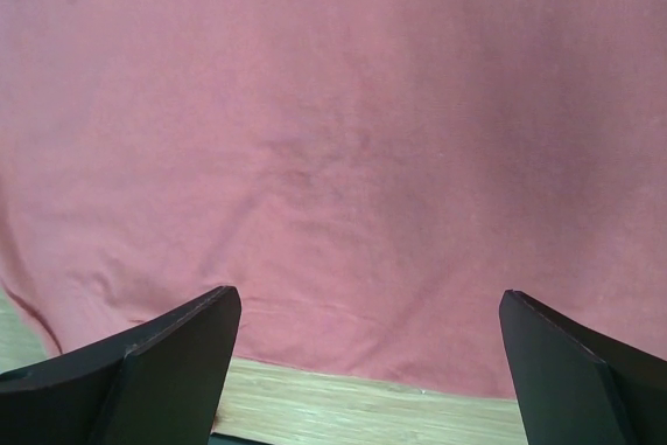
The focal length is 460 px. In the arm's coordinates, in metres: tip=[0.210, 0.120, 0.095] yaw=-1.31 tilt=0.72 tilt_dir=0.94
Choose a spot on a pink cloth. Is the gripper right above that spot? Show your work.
Pink cloth: at (377, 146)
Spot straight below the gripper: (452, 228)
Gap right in the image ≈ -0.040 m
Gap up in the image ≈ 0.036 m
Image right, in the arm's axes = (cos(yaw), sin(yaw)) = (cos(-1.31), sin(-1.31)) = (0.258, -0.966)
Image up, in the arm's axes = (-sin(yaw), cos(yaw)) = (0.966, 0.258)
Move = gap right × image right + gap up × image up = -0.040 × (0.258, -0.966) + 0.036 × (0.966, 0.258) = (0.024, 0.048) m
Target = tip + move = (0.210, 0.120) + (0.024, 0.048) = (0.234, 0.168) m
Distance to move = √(0.024² + 0.048²) = 0.054 m
Lined up (within 0.02 m)? 0.054 ≥ 0.02, so no
